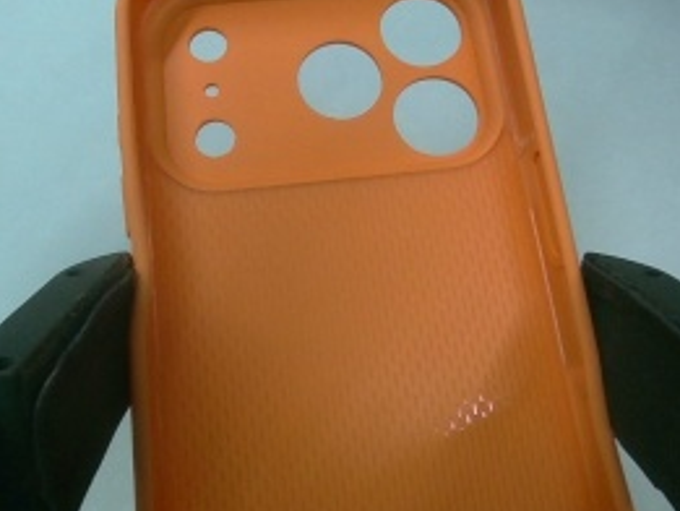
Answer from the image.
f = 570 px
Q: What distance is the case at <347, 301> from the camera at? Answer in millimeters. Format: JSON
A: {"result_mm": 89}
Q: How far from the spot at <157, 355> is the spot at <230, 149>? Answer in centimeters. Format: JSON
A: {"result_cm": 3.6}
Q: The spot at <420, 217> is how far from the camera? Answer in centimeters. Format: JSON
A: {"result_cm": 9.3}
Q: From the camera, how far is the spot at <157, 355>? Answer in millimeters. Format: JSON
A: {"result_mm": 85}
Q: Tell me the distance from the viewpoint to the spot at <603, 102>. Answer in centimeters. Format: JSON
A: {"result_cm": 20.0}
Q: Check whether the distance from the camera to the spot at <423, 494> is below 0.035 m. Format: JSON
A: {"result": false}
